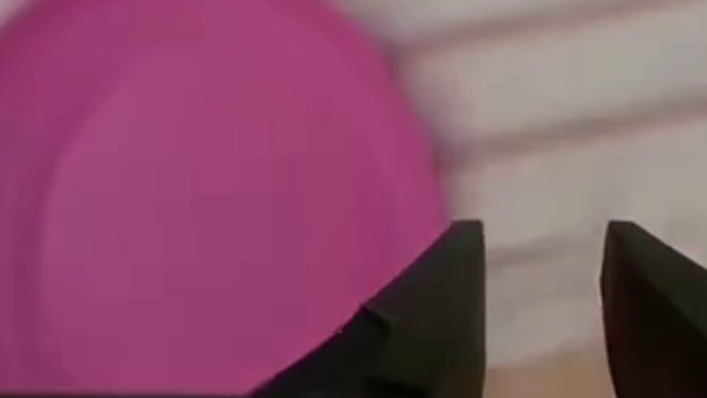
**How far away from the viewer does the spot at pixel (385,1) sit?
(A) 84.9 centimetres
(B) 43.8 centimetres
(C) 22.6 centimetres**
C

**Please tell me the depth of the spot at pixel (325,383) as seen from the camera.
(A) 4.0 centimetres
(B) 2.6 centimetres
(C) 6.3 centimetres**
C

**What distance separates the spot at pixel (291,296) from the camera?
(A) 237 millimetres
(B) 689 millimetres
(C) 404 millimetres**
A

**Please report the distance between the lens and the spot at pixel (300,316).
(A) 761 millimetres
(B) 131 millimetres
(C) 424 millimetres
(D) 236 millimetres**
D

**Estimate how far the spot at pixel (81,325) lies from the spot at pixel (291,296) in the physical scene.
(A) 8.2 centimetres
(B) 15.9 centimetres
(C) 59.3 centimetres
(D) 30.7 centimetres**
A

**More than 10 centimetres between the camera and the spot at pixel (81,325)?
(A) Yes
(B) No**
A

